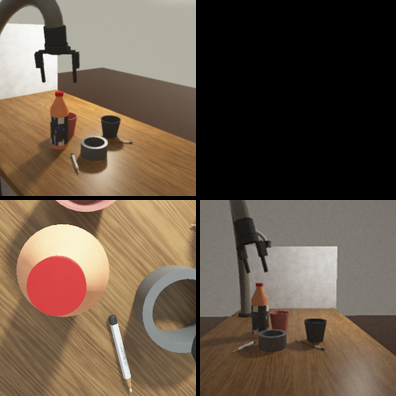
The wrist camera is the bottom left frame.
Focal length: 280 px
The surface at (x=54, y=229) sits 188 mm from the camera.
The pencil at pixel (x=120, y=349) sits 368 mm from the camera.
The bottle at pixel (x=62, y=274) sits 136 mm from the camera.
The surface at (x=182, y=264) sits 360 mm from the camera.
The surface at (x=93, y=360) sits 378 mm from the camera.
The surface at (x=20, y=340) sits 365 mm from the camera.
The real-world distance between the surface at (x=182, y=264) and the bottle at pixel (x=62, y=274) is approximately 258 mm.
The surface at (x=89, y=303) appears at a camera distance of 195 mm.
